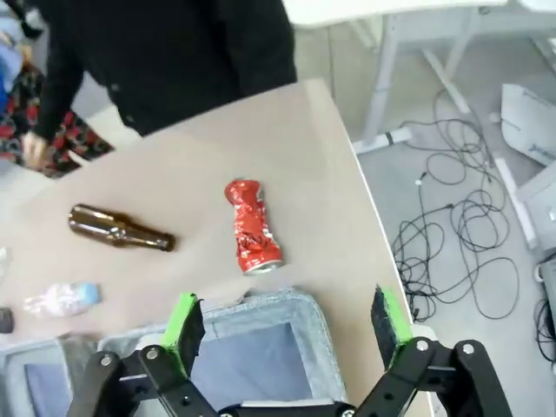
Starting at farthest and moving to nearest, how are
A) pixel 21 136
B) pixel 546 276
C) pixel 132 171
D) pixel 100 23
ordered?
pixel 546 276, pixel 21 136, pixel 132 171, pixel 100 23

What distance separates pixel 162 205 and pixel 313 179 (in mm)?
232

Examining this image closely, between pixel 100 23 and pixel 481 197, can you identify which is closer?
pixel 100 23

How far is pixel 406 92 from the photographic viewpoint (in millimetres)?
1441

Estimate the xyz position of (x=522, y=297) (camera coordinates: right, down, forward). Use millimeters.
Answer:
(1088, 368, 1070)

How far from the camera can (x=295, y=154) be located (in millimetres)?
450

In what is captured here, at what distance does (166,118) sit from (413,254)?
1.09m

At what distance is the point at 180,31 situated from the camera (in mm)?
382

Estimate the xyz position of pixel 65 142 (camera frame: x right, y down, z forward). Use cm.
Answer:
(-79.7, -27.3, 96.8)

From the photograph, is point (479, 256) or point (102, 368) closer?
point (102, 368)

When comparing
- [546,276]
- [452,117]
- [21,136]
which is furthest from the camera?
[452,117]

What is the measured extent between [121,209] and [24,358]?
0.37 metres

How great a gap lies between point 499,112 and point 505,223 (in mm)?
623

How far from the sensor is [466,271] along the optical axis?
3.804ft

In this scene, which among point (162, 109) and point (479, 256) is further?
point (479, 256)

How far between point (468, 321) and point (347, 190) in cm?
108.3

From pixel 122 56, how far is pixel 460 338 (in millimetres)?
1421

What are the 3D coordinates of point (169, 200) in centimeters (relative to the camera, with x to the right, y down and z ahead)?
(-16.7, -2.3, 46.3)

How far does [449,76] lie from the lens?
1.38 m

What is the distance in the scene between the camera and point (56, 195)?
0.51 meters

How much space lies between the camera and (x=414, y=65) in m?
1.48

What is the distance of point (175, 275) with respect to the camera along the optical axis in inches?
16.92

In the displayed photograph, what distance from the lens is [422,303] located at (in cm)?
116.1
